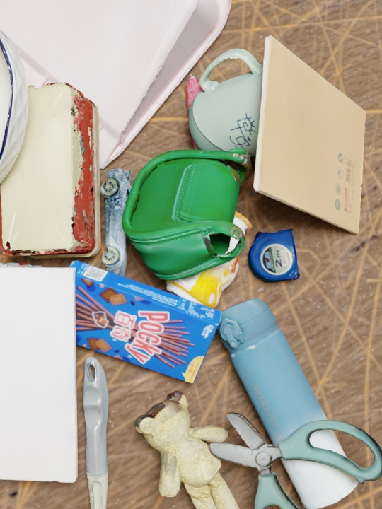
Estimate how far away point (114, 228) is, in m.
0.660
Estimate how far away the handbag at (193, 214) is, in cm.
64.4
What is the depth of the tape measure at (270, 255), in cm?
71.1
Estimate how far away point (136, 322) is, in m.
0.645
